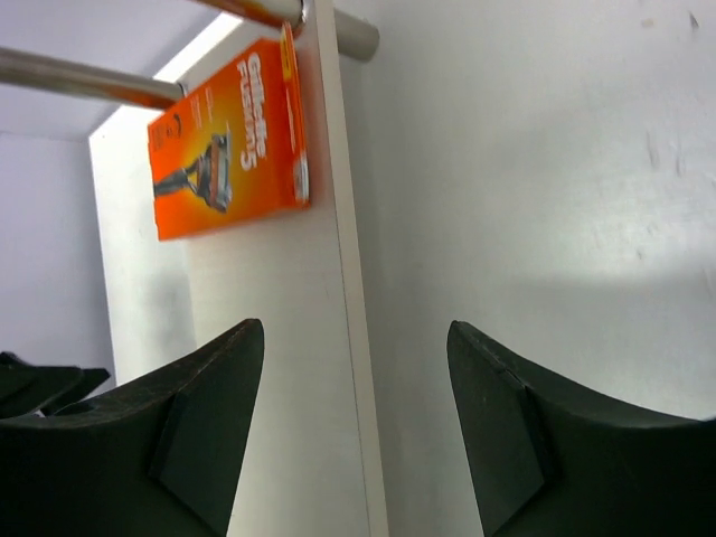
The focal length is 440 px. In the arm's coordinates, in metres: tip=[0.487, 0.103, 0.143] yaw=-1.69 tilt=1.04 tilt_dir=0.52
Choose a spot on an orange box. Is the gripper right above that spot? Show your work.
Orange box: pixel (229, 140)
Going straight down, the gripper lands at: (520, 284)
Offset right in the picture ~ -0.152 m
Offset up in the picture ~ 0.085 m
Picture right, in the arm's axes = (cos(yaw), sin(yaw)) = (cos(-1.69), sin(-1.69)) = (-0.119, -0.993)
Picture up, in the arm's axes = (-sin(yaw), cos(yaw)) = (0.993, -0.119)
Move = offset right * picture right + offset up * picture up = -0.152 * (-0.119, -0.993) + 0.085 * (0.993, -0.119) = (0.102, 0.141) m
New position = tip + move = (0.487, 0.103) + (0.102, 0.141) = (0.589, 0.244) m
Distance to move = sqrt(0.102**2 + 0.141**2) = 0.174 m
Lined up (within 0.02 m)? 0.174 >= 0.02, so no
